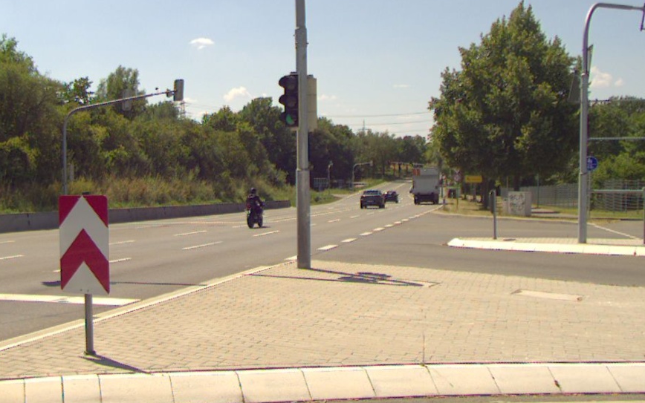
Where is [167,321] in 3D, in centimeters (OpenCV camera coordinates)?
(-149, 112, 690)

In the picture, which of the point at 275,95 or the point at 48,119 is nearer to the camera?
the point at 275,95

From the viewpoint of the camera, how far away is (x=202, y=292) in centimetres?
878

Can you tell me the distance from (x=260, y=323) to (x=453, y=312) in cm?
229

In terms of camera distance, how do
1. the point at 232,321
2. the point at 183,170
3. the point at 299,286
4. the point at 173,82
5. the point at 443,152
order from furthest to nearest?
the point at 183,170 > the point at 443,152 > the point at 173,82 > the point at 299,286 > the point at 232,321

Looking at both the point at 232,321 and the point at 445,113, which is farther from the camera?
the point at 445,113

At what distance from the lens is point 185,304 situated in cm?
797

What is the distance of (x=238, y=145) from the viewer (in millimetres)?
72475

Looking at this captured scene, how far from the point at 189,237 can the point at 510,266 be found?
1010 centimetres

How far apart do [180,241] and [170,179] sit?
34.0 metres

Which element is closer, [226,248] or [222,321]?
[222,321]

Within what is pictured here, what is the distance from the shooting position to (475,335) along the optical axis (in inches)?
278

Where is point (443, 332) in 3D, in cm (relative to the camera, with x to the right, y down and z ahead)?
(109, 118, 715)

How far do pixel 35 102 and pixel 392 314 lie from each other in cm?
3628

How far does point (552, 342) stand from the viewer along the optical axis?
691cm

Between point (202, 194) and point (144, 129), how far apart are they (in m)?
6.56

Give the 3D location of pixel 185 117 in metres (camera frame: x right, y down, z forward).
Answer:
(-13.52, -7.93, 70.89)

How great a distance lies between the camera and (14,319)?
7.75 meters

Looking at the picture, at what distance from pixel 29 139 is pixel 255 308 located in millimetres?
34544

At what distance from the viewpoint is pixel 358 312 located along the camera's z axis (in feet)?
26.2

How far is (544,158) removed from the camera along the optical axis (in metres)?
41.8

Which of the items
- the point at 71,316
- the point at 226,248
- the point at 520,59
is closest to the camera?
the point at 71,316

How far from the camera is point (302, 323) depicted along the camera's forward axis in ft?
23.8
